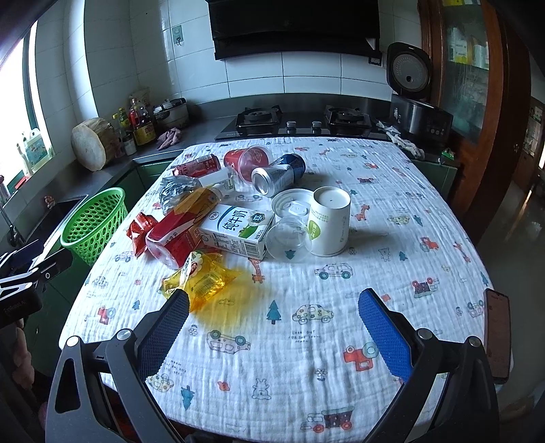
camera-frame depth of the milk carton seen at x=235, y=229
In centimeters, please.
30.0 cm
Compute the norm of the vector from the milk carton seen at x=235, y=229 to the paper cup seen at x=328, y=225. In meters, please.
0.130 m
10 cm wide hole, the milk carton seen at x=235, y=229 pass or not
Yes
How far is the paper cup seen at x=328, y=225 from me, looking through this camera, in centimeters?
27.0 cm
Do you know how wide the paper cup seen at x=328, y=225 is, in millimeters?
56 mm
